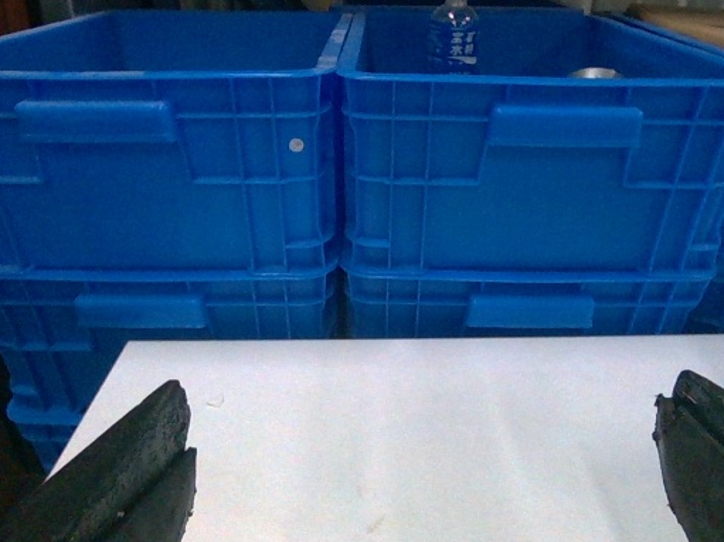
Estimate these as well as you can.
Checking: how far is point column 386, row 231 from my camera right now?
Roughly 45.1cm from the viewpoint.

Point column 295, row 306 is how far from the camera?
Approximately 47.6cm.

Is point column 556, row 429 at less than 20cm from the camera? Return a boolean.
false

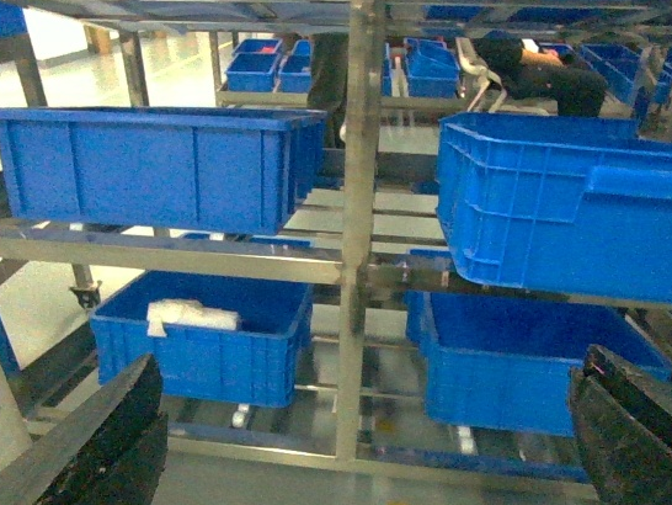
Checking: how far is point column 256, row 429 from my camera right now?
Roughly 126.3cm from the viewpoint.

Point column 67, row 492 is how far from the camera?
Approximately 7.1cm.

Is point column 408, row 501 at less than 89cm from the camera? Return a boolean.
false

